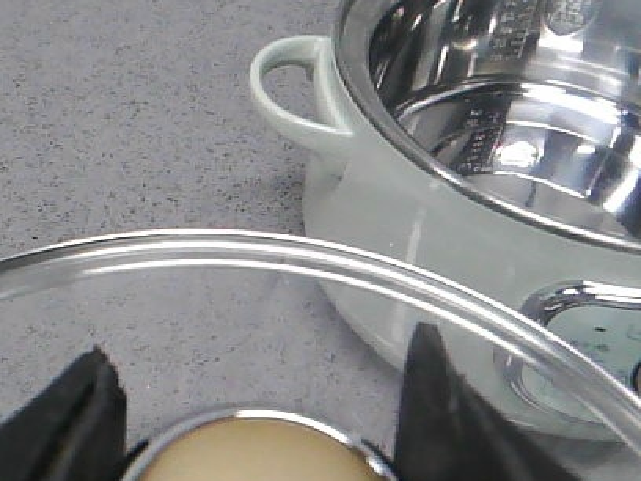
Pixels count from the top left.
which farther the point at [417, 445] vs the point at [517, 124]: point at [517, 124]
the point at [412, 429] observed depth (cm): 12.0
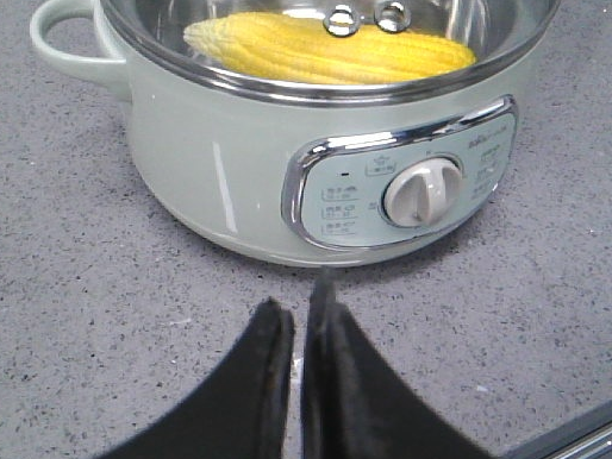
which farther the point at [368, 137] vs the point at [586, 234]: point at [586, 234]
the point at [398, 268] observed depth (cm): 34.2
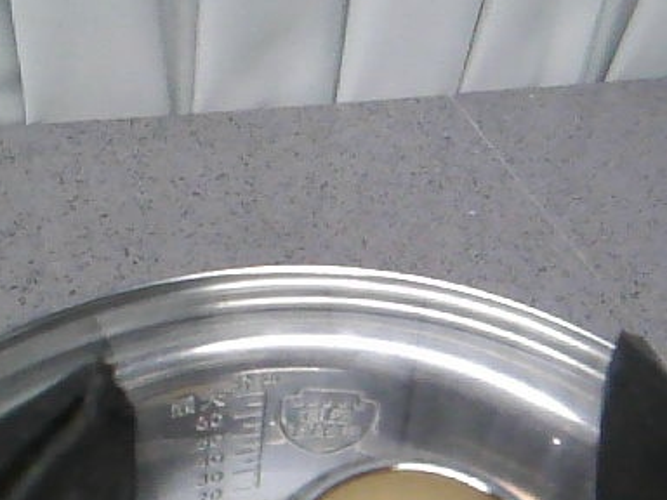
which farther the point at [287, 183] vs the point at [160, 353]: point at [287, 183]
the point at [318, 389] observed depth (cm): 23.3
